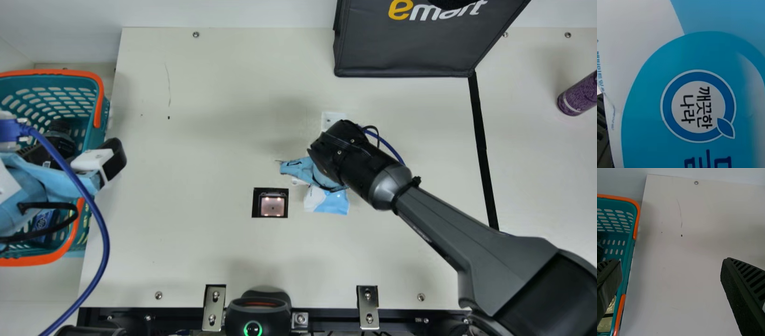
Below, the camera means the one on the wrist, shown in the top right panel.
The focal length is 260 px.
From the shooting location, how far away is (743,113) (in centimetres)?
6.5

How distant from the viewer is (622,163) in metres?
0.074

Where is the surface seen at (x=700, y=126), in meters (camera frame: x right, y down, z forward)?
(0.005, 0.011, 0.067)

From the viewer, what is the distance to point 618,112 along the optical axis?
0.071 metres

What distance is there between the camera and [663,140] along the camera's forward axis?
0.070 m

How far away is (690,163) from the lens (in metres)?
0.069

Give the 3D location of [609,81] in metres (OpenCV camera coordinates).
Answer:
(-0.018, -0.001, 0.070)

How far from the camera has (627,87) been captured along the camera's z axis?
0.228 feet

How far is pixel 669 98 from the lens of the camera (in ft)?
0.221

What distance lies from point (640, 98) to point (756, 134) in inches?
1.24

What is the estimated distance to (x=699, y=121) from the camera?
67mm

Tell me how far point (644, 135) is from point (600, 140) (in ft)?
0.065

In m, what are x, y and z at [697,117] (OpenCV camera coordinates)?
(0.005, 0.009, 0.067)

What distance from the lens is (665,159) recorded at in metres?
0.070
